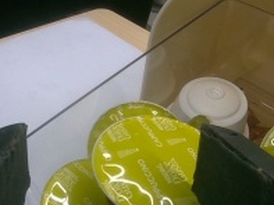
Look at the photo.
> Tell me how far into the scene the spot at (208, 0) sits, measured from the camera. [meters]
~0.168 meters
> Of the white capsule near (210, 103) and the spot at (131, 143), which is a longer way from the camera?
the white capsule near (210, 103)
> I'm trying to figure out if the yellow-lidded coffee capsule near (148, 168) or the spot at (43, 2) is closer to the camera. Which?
the yellow-lidded coffee capsule near (148, 168)
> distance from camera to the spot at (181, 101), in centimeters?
~18.4 centimeters
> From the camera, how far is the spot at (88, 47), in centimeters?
~46.3 centimeters
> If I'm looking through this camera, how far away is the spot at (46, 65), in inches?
~16.2 inches
